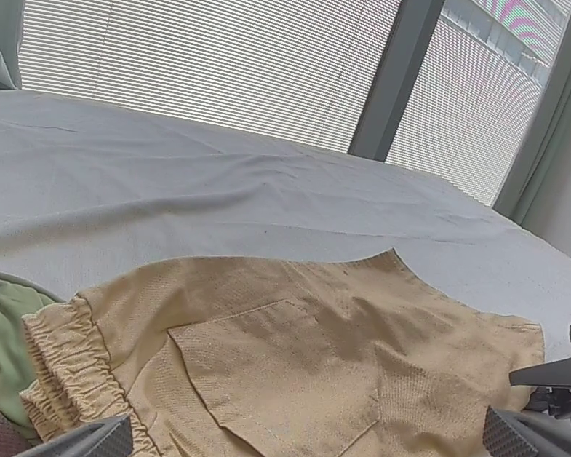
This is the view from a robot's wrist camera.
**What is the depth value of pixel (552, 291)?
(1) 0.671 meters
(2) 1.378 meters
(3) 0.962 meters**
(1) 0.671 meters

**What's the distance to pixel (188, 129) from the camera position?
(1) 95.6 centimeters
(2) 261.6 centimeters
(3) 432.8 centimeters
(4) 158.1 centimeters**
(1) 95.6 centimeters

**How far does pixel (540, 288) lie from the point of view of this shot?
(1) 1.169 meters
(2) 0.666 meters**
(2) 0.666 meters

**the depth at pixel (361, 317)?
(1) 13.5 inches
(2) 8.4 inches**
(1) 13.5 inches

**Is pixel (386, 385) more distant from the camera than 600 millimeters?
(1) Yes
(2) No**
(2) No

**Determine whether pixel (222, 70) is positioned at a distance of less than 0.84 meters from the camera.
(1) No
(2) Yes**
(1) No

